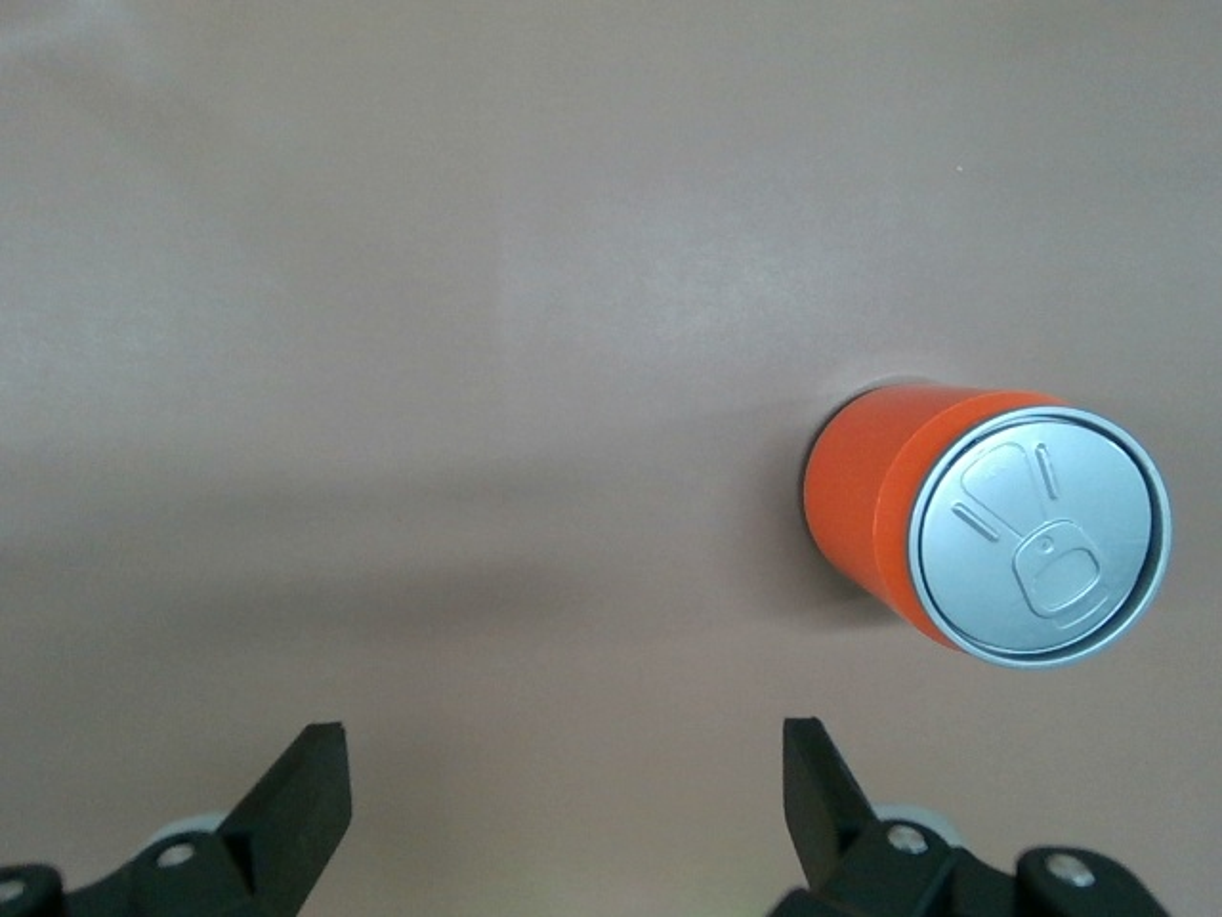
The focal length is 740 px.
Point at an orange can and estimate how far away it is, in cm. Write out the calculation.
Pixel: (1003, 516)
Endpoints: (940, 640), (1033, 391)
Apparent span = √((1033 - 940)² + (640 - 391)²) = 266 px
Physical span ≈ 16.9 cm
Distance from the camera = focal length × physical span / apparent span = 740 × 16.9 / 266 = 47.0 cm
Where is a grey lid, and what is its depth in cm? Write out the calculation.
Pixel: (1041, 514)
Endpoints: (909, 536), (1169, 536)
Apparent span = 1169 - 909 = 260 px
Physical span ≈ 16.5 cm
Distance from the camera = focal length × physical span / apparent span = 740 × 16.5 / 260 = 47.0 cm
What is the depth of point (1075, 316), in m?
0.636
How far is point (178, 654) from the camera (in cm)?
65.7
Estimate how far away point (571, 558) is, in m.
0.655
